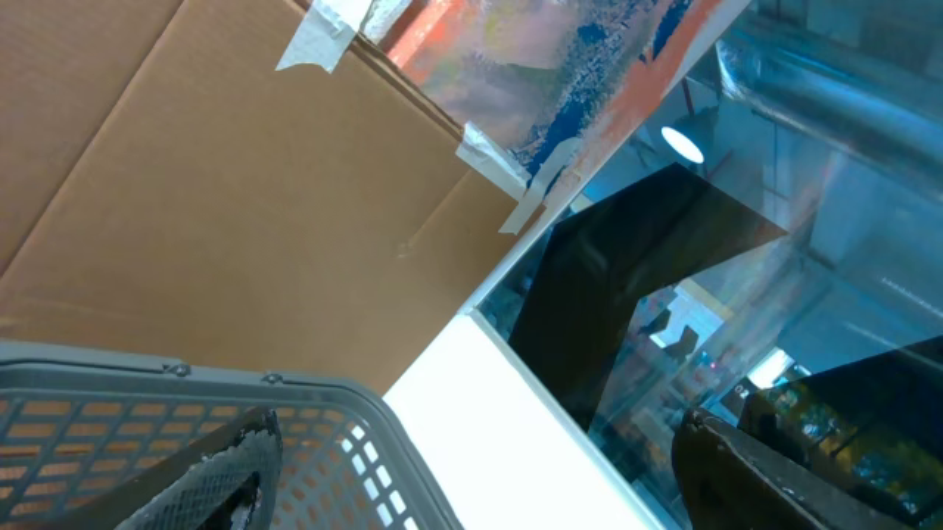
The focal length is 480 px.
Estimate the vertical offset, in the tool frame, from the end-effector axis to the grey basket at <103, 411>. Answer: down by 207 mm
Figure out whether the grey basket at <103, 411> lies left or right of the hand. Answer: left
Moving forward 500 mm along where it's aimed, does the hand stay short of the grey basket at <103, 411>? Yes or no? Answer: no
